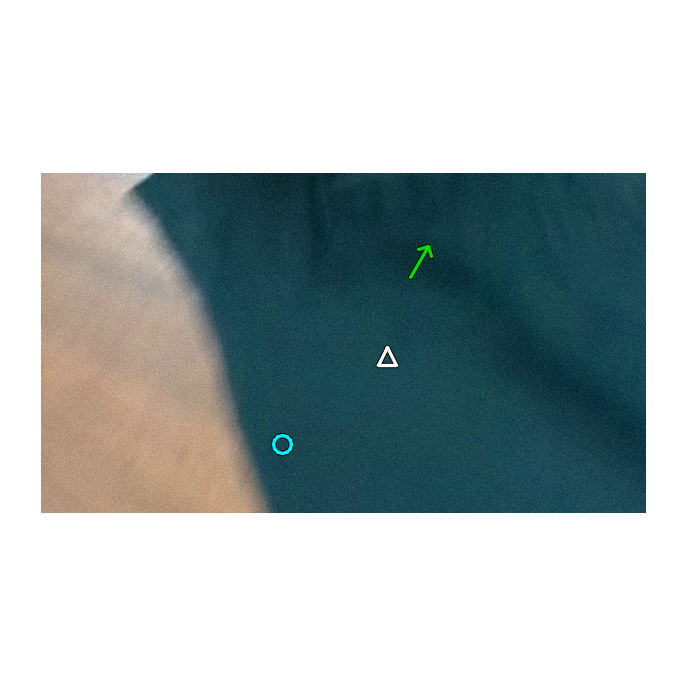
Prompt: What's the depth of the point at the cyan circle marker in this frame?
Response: About 23.0 cm

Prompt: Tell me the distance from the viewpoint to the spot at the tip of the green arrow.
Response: About 19.8 cm

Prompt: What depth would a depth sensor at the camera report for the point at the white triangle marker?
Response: About 20.7 cm

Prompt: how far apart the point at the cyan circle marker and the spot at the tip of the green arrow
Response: About 8.9 cm

